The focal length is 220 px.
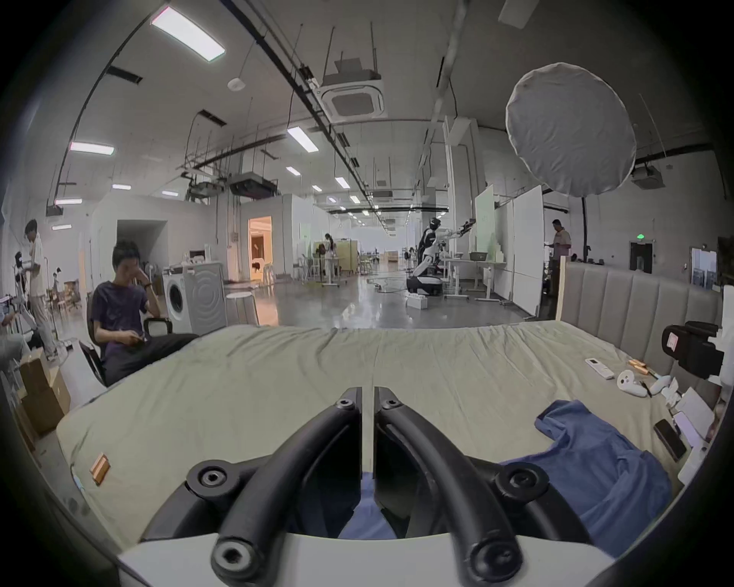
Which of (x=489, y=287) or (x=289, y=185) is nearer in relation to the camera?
(x=489, y=287)

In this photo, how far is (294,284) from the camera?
237.92 inches

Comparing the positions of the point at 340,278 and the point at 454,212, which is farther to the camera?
the point at 340,278

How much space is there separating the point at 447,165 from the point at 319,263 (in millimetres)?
4840

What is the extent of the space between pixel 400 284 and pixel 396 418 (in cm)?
517.3

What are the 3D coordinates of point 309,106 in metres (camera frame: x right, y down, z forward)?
(-1.008, -3.317, 2.796)

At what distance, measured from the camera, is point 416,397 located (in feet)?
1.72

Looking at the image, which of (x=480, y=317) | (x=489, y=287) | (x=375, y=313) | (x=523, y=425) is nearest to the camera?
(x=523, y=425)

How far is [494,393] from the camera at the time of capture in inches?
19.44

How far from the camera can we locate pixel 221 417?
403mm

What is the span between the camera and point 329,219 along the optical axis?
734.8 cm

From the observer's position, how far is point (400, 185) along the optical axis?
7.33 m

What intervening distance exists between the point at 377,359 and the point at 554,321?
3.539ft

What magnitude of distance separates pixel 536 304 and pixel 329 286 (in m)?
4.57

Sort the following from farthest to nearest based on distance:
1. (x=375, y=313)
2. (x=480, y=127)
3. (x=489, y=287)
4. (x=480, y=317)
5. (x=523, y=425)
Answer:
(x=480, y=127) > (x=489, y=287) > (x=375, y=313) > (x=480, y=317) > (x=523, y=425)

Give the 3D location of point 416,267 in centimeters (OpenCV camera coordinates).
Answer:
(96.8, -52.9, 419.3)

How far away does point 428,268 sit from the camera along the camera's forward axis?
4473 millimetres

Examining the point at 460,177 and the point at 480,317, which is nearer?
the point at 480,317

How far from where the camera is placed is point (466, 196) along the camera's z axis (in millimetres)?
5213

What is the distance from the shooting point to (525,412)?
0.39 m

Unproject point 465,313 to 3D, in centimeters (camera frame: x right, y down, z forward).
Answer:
(141.3, 27.3, 293.0)

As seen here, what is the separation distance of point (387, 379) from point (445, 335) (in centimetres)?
44.3

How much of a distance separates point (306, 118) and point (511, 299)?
5.67 m
